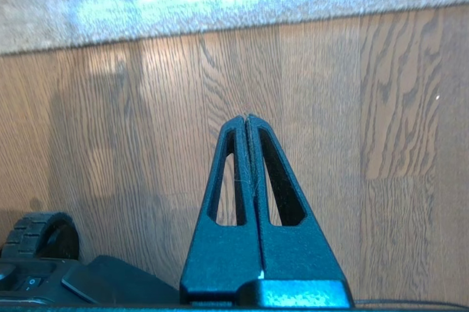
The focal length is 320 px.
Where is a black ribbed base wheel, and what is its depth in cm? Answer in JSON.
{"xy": [43, 237], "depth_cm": 48.4}
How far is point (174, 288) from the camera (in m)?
0.556
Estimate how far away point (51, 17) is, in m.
0.492
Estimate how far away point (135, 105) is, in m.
0.530
